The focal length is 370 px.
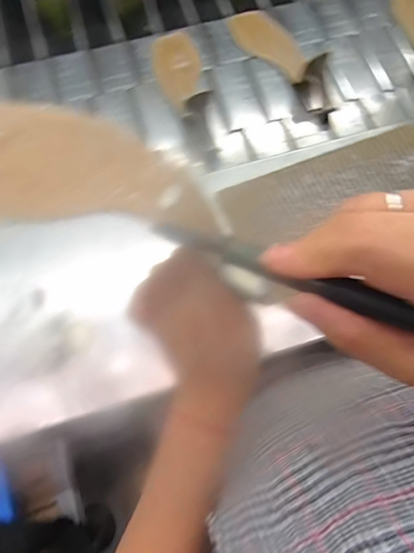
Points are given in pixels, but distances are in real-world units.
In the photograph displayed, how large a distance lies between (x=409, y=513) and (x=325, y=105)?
0.537 meters

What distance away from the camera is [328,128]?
567mm

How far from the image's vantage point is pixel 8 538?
411mm

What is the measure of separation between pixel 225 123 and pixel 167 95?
104 millimetres

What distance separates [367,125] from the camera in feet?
1.900

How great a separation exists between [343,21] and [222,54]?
222 mm

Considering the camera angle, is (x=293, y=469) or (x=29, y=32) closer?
(x=293, y=469)

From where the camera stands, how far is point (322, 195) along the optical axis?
19.06 inches

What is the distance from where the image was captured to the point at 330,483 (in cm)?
20.2

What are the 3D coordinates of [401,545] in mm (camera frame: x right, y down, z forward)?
(87, 121, 167)

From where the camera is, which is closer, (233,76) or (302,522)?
(302,522)

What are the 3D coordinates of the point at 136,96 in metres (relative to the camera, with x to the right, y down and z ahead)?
(-0.111, -0.283, 0.584)

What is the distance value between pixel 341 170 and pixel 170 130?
259 mm

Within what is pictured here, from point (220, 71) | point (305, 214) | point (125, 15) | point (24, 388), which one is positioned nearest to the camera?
point (24, 388)

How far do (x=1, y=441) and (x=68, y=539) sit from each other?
16.4 centimetres

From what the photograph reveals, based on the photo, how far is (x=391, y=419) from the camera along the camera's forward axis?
0.718ft

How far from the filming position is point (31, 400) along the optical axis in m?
0.406

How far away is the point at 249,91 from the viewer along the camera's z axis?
0.591m

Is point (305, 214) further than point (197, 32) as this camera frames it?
No

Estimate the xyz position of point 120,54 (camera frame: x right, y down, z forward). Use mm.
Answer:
(-142, -364, 610)

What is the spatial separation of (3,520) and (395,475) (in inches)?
16.87

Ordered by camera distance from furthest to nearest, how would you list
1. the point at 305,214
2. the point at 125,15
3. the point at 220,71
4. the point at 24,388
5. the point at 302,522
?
the point at 125,15 → the point at 220,71 → the point at 305,214 → the point at 24,388 → the point at 302,522

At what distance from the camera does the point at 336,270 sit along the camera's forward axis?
0.140 m
